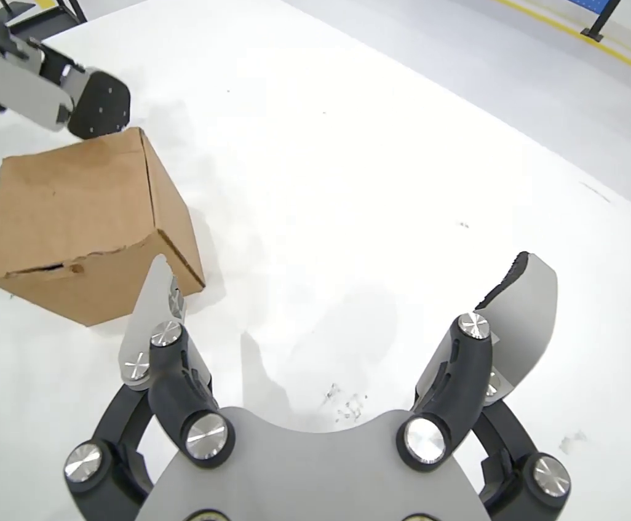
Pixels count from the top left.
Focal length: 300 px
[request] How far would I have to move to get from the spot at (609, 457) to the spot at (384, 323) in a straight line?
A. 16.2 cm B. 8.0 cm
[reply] A
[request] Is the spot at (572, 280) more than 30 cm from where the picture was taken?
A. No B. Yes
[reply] A
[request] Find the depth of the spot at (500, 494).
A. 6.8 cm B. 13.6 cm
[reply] A
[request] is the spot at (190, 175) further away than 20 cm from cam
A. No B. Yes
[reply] B
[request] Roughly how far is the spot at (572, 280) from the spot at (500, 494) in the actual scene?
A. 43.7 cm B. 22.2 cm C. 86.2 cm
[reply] B
